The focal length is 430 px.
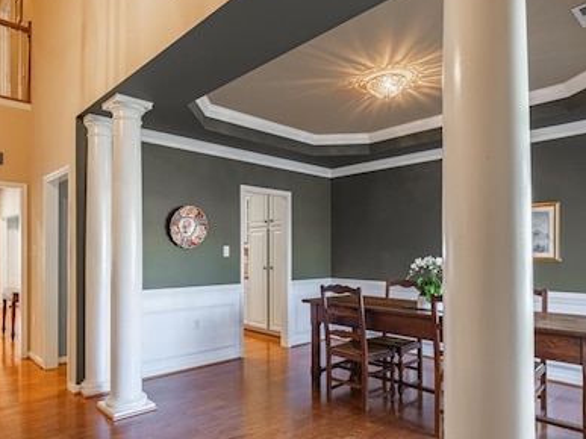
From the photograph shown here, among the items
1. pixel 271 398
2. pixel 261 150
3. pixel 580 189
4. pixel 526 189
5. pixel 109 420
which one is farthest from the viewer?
pixel 261 150

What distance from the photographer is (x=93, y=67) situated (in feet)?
11.3

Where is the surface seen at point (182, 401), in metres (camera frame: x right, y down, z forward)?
(-0.93, 1.53, 3.40)

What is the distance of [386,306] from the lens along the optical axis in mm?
3599

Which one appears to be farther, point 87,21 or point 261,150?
point 261,150

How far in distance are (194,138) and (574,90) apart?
11.4ft

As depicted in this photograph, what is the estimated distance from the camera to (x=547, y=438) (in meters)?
2.93

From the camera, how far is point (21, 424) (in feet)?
9.28

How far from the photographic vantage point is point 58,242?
4436 mm

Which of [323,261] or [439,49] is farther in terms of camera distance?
[323,261]

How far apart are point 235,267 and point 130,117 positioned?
2.25 m

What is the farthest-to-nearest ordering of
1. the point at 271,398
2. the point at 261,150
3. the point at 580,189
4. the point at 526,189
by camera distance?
the point at 261,150
the point at 580,189
the point at 271,398
the point at 526,189

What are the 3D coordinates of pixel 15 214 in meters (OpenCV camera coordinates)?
(-5.37, -0.10, 7.82)

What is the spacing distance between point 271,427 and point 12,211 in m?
7.48

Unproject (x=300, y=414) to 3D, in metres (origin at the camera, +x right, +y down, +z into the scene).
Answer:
(0.05, 1.50, 3.21)

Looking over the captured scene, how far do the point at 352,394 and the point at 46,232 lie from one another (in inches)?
139

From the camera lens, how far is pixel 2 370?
4.08 m

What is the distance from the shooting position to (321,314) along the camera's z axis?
12.8 feet

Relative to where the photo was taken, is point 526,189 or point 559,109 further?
point 559,109

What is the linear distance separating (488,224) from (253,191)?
4.20 metres

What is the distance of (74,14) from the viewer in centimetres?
389

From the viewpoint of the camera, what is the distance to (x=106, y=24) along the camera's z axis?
3.28 metres

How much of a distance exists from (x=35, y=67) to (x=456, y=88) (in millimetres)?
5113
